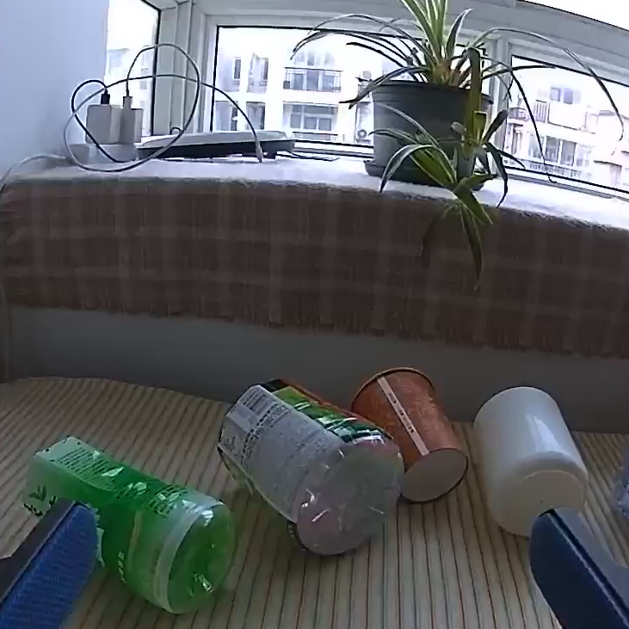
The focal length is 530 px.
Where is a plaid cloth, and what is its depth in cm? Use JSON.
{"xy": [280, 243], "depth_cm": 44.9}
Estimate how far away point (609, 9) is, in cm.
92.4
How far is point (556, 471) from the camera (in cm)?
29.5
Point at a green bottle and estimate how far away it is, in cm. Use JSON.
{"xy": [165, 538], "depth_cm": 22.9}
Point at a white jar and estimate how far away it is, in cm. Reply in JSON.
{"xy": [533, 468], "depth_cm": 29.9}
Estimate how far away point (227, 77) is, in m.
1.080
